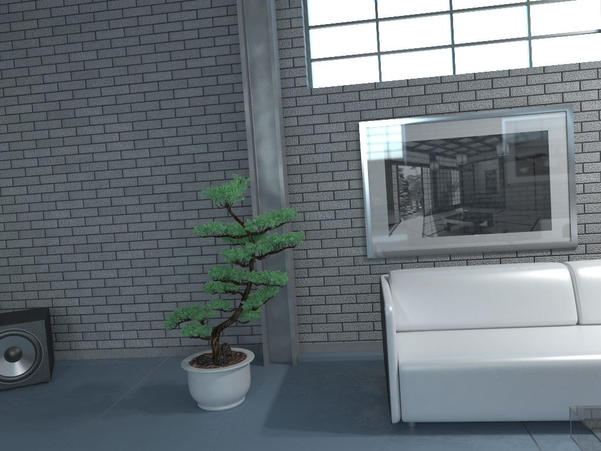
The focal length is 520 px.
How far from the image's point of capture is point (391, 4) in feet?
13.0

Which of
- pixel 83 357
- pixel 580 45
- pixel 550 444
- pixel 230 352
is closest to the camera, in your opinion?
pixel 550 444

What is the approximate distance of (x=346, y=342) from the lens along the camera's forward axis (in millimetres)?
3984

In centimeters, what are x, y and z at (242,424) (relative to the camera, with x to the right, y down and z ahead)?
(-31, 108, 283)

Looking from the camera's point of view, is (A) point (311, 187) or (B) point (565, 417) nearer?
(B) point (565, 417)

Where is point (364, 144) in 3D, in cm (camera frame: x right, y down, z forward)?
(47, -60, 384)

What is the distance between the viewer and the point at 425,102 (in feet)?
12.4

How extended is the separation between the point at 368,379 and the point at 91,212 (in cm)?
251

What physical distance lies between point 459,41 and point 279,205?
6.01 ft

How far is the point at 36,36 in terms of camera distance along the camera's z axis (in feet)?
13.5

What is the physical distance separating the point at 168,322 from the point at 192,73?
6.32ft

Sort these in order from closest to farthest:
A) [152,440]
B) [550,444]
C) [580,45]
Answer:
[550,444] < [152,440] < [580,45]

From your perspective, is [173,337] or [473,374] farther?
[173,337]

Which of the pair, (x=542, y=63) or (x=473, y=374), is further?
(x=542, y=63)

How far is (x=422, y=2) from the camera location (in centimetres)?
392

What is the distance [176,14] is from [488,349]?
3.21m

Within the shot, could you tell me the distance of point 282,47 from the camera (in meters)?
3.88

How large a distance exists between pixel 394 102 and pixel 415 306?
155cm

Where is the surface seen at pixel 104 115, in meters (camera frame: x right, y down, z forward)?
(-1.54, -0.86, 4.09)

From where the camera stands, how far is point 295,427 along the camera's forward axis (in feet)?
9.03

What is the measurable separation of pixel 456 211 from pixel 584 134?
1023 mm

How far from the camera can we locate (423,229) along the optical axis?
12.6 ft

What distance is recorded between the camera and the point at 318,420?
9.24 feet
